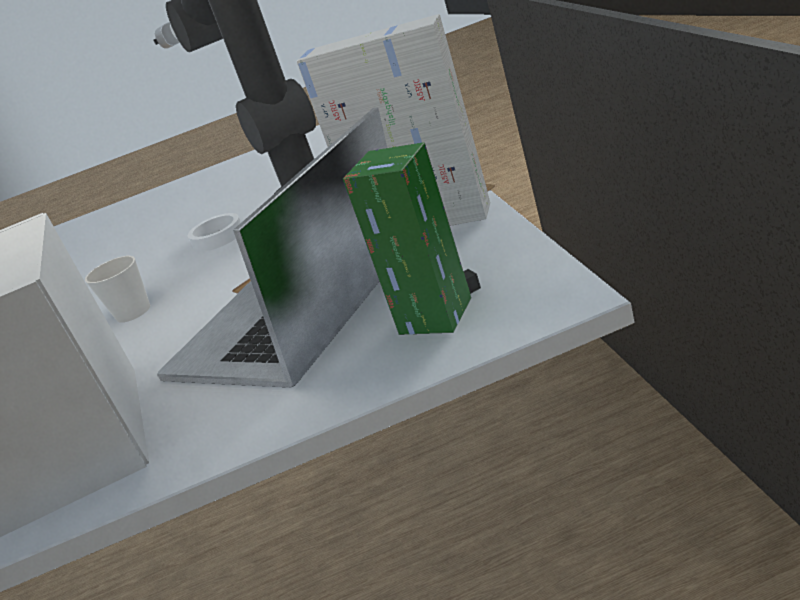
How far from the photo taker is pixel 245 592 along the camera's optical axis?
165.2 cm

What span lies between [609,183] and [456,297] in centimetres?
78.1

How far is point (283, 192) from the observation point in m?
0.881

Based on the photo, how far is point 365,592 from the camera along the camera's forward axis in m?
1.557

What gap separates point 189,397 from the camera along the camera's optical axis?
98.2 centimetres

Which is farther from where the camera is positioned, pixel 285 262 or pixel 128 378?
pixel 128 378

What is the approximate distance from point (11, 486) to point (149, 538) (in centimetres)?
113.2

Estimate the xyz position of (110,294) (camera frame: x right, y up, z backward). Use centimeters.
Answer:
(-43.1, 0.8, -120.0)

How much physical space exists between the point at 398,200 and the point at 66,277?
0.389m

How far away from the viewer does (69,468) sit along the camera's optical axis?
85.1 centimetres

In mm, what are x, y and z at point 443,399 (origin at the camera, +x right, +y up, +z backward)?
(47, -107, -864)

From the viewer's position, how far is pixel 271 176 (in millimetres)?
1639

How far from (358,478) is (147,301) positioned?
78.5cm

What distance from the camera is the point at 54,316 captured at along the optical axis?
78.7 centimetres

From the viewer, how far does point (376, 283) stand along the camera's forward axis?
1.084m

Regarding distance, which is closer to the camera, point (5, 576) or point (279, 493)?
point (5, 576)

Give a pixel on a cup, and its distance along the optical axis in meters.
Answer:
(120,288), 1.199 meters

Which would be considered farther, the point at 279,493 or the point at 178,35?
the point at 279,493
